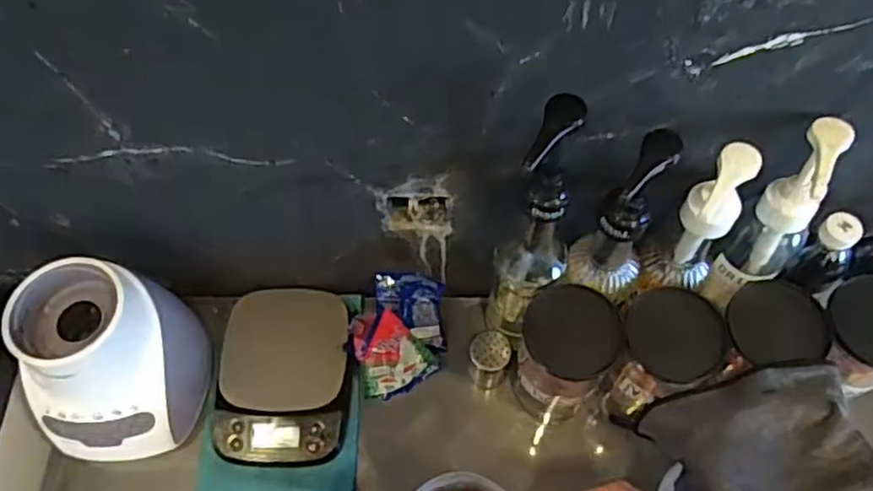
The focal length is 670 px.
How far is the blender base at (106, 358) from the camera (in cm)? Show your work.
Endpoints: (4, 344), (210, 344)
True size ≈ 21.7 cm
Size in pixels = 210 − 4 = 206 px
Distance from the camera = focal length × true size / size in pixels = 670 × 21.7 / 206 = 70.6 cm
